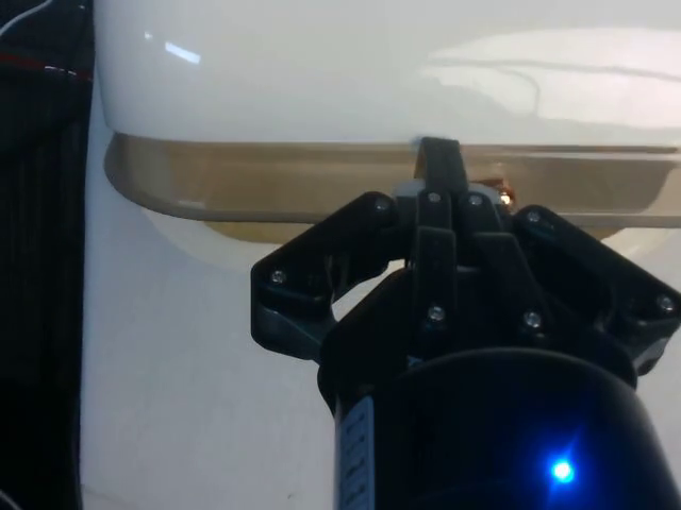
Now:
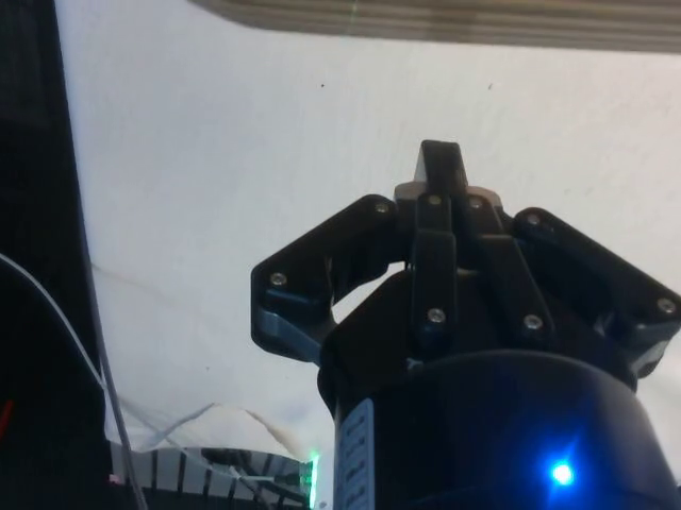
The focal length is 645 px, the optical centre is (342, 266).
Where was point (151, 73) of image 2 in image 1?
[156, 318]
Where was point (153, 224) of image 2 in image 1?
[142, 445]
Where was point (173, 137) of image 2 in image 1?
[168, 367]
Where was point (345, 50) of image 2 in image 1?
hidden
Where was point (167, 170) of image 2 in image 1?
[160, 395]
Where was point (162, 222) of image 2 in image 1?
[150, 443]
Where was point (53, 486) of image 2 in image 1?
out of view
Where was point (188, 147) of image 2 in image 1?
[179, 375]
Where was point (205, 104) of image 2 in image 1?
[196, 340]
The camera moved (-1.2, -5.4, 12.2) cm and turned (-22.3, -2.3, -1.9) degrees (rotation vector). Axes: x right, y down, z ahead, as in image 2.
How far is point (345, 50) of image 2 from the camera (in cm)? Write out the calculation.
In image 1: hidden, so can't triangulate
Estimated depth ≈ 43.7 cm
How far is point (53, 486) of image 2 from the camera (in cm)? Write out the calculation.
In image 1: out of view, so can't triangulate
Estimated depth ≈ 101.7 cm
